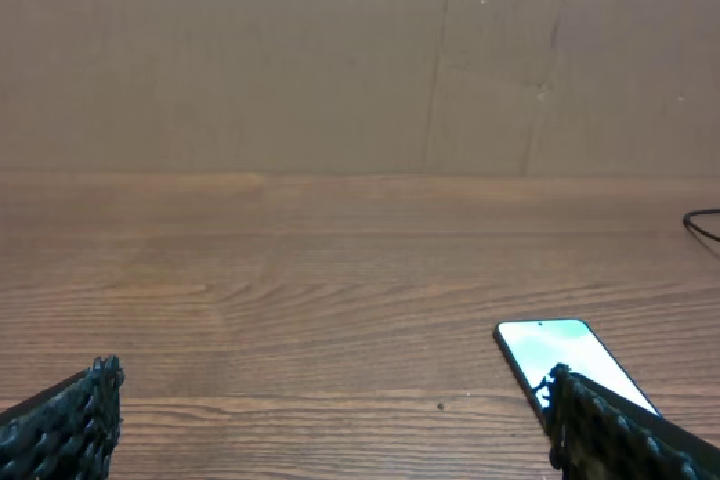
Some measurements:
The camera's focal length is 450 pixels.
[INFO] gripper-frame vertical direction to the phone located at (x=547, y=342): Down
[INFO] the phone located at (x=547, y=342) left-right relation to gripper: Right
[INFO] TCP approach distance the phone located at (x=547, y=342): 20cm
